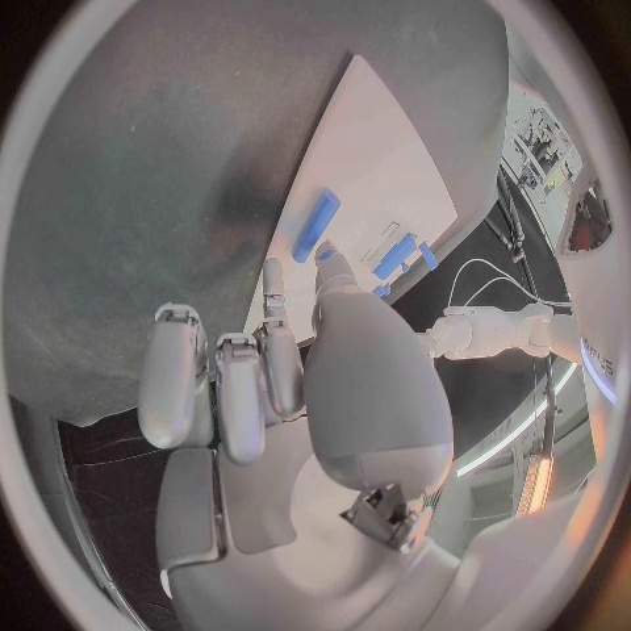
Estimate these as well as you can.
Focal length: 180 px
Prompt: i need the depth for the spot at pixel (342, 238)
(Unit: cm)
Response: around 16.9 cm

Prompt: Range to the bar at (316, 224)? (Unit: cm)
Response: around 12.2 cm

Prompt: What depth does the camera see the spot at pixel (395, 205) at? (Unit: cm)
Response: around 16.2 cm

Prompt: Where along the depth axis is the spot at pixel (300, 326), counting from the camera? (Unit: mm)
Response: around 327 mm

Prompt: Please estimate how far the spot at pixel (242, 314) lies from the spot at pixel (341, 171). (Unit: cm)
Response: around 15.5 cm

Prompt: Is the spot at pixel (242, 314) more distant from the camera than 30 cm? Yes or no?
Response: no

